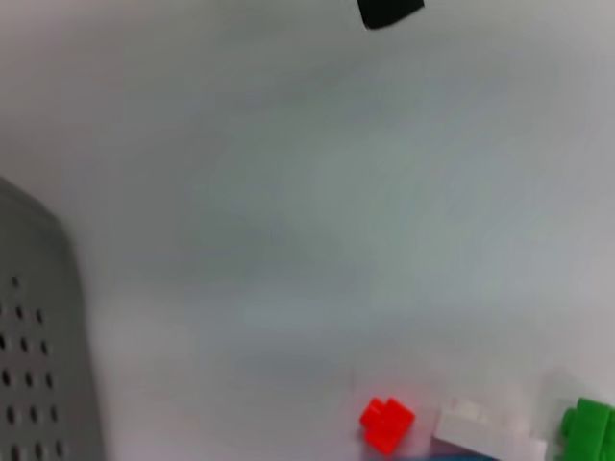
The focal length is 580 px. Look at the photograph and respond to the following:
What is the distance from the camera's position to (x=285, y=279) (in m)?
0.212

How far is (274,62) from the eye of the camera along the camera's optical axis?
0.235m

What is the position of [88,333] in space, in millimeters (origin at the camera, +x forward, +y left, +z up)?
(211, 76, -35)

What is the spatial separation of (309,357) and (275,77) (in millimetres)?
111

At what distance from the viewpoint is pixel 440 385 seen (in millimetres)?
194

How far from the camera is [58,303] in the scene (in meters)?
0.196

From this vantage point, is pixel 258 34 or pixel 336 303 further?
pixel 258 34

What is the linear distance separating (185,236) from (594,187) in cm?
14.6

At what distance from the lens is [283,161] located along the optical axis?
0.733ft

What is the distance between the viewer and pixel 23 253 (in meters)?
0.185

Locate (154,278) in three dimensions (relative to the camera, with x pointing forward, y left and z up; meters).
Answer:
(0.220, 0.055, -0.016)

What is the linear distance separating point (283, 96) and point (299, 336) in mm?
94

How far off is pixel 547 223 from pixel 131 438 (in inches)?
6.38

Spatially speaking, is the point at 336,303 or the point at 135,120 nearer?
the point at 336,303

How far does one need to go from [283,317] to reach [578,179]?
0.370 ft

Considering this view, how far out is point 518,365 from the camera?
0.192 metres

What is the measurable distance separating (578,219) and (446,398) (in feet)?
0.247

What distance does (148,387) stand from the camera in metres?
0.210

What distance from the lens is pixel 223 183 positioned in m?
0.225

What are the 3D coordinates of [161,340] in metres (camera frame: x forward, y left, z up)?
(0.214, 0.051, -0.039)
